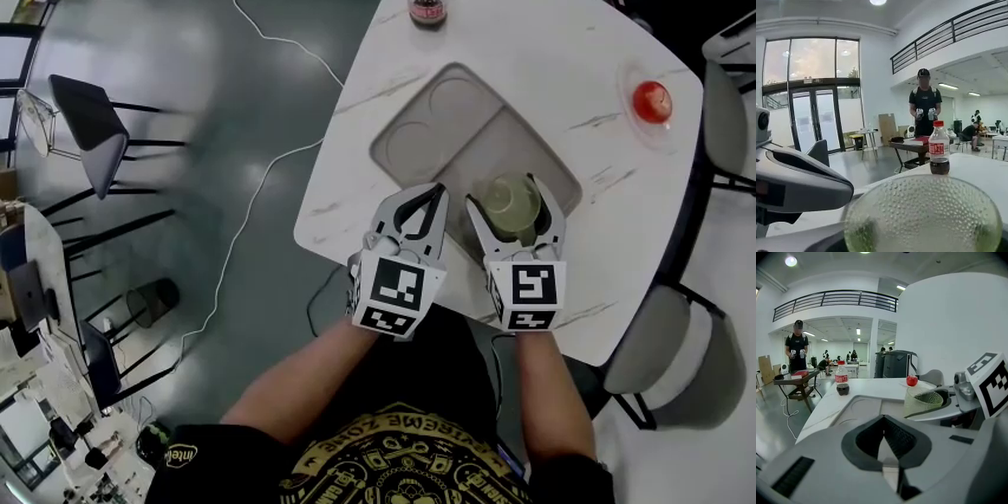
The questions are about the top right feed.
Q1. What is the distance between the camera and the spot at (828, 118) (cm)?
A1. Its depth is about 1220 centimetres.

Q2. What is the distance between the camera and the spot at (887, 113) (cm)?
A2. Its depth is about 1344 centimetres.

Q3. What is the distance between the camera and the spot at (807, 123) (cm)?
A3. Its depth is about 1148 centimetres.

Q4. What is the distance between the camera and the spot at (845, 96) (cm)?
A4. Its depth is about 1288 centimetres.

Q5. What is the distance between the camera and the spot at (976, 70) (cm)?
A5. Its depth is about 771 centimetres.

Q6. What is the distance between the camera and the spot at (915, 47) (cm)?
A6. Its depth is about 1028 centimetres.

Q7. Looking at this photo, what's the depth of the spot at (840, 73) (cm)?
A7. The spot at (840, 73) sits about 1250 centimetres away.

